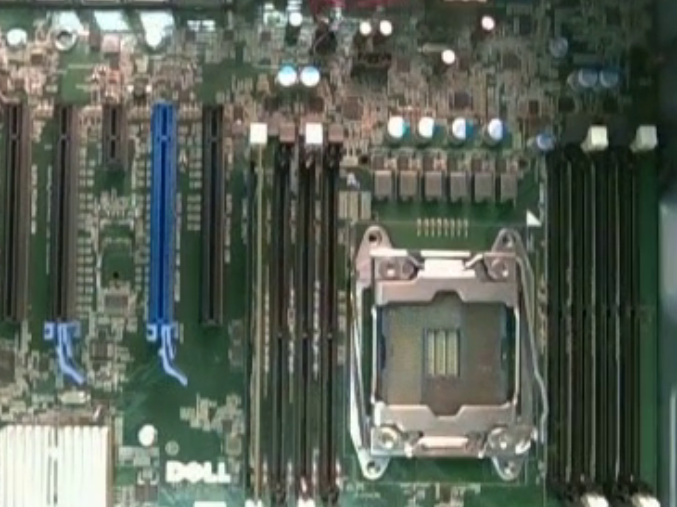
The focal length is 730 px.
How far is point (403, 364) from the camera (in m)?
0.300
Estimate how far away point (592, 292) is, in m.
0.301
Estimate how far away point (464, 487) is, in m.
0.301
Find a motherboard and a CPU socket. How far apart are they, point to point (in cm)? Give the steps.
Motherboard: at (290, 260), depth ≈ 30.3 cm
CPU socket: at (434, 363), depth ≈ 30.1 cm
Gap across the image ≈ 7.3 cm
Depth gap = 30.3 - 30.1 = 0.2 cm
Straight-line distance = sqrt(gap across the image^2 + depth gap^2) = sqrt(7.3^2 + 0.2^2) = 7.3 cm
